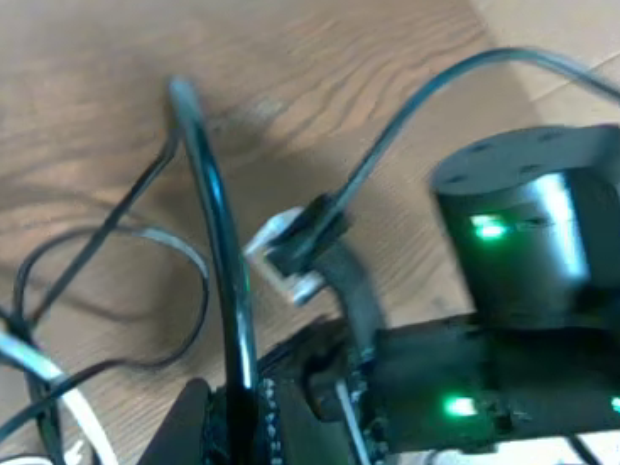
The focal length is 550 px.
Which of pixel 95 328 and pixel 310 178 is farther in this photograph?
pixel 310 178

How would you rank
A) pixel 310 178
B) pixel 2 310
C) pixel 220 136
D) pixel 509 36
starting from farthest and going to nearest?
pixel 509 36 > pixel 310 178 > pixel 220 136 > pixel 2 310

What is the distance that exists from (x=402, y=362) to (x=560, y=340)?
0.204 ft

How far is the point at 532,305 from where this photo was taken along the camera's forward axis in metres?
0.208

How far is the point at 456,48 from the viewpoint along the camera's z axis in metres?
0.732

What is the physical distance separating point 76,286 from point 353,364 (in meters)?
0.182

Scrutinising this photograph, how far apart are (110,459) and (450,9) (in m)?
0.692

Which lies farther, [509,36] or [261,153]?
[509,36]

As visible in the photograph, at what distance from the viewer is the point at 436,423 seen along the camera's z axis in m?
0.240

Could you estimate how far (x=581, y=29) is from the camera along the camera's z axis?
0.738 m

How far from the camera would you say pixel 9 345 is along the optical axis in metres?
0.292

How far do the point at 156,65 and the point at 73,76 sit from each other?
71 mm

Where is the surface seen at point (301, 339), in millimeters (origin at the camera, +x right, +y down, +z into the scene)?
(-5, 56, 292)

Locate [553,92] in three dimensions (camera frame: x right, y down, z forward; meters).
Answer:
(0.328, -0.192, 0.785)

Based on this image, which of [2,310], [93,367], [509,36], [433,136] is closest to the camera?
[2,310]

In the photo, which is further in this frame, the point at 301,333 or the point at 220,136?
the point at 220,136

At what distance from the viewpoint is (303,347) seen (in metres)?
0.261

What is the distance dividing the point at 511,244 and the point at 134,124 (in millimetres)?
287

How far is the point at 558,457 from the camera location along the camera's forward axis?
56.6cm

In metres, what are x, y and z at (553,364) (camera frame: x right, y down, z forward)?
(0.092, 0.051, 0.224)

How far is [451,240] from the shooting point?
0.697 feet

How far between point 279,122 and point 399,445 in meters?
0.309

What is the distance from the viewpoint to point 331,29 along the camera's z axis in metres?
0.577
